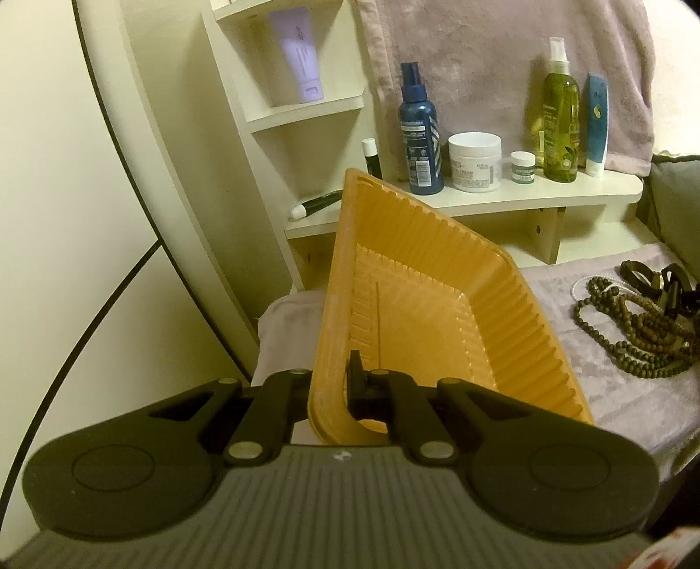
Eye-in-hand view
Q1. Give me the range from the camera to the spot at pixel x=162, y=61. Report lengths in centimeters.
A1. 31.5 cm

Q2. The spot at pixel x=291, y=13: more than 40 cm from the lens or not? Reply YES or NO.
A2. NO

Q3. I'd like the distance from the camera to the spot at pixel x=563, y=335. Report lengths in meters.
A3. 0.279 m

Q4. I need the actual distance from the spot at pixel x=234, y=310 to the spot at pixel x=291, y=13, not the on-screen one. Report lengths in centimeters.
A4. 46.4 cm

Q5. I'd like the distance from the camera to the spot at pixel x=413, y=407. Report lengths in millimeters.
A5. 79 mm

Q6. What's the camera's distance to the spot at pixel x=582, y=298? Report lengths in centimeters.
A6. 30.7 cm

